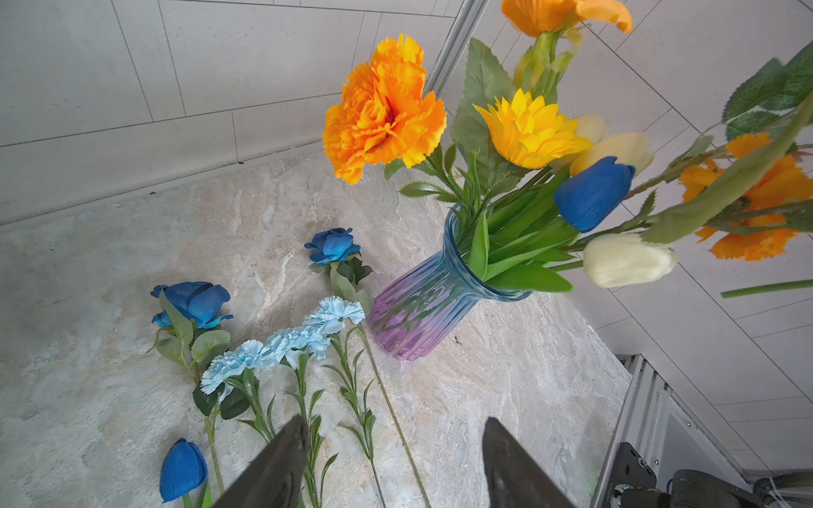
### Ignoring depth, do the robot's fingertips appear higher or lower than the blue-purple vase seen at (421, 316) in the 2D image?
Lower.

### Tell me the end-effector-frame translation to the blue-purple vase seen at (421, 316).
2.7 cm right, 10.9 cm down, 19.8 cm forward.

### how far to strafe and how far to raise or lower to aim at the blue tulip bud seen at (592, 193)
12.1 cm right, 4.4 cm up.

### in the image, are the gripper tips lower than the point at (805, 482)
No.

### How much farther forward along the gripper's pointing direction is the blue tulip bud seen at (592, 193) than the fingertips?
Approx. 11.3 cm.

